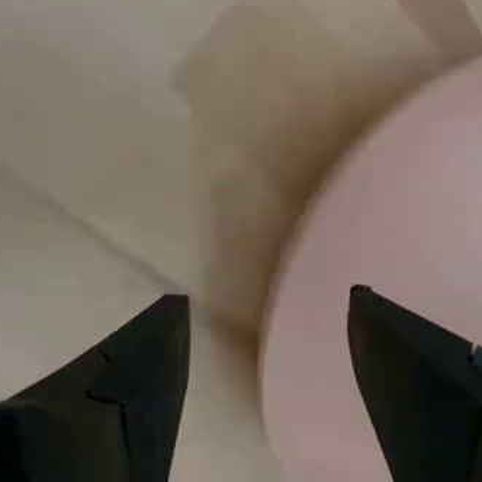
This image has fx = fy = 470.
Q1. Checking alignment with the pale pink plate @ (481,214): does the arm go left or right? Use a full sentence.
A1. To reach the pale pink plate @ (481,214), the hand has to go right.

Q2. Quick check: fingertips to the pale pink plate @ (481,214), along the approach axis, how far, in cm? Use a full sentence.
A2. The along-axis distance from the fingertips to the pale pink plate @ (481,214) works out to 8.4 centimeters.

